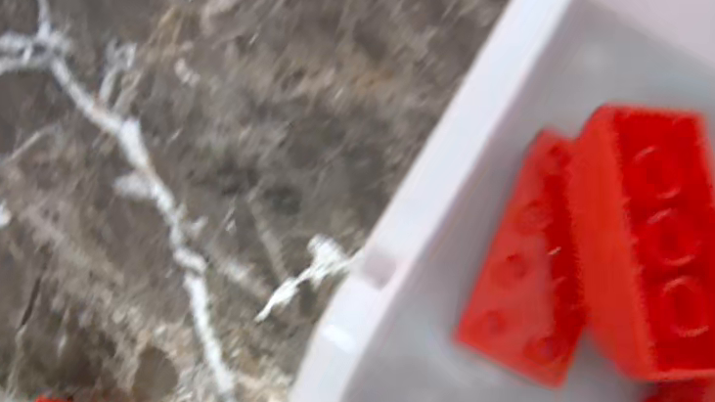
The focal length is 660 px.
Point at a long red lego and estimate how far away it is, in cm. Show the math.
Pixel: (669, 330)
Opposite edges: (628, 106), (679, 377)
Size in the image = √((679 − 628)² + (377 − 106)²) = 276 px
Actual size ≈ 6.4 cm
Depth = focal length × actual size / size in the image = 660 × 6.4 / 276 = 15.3 cm
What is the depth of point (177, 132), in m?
0.224
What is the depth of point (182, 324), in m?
0.215
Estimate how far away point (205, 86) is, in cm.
22.5
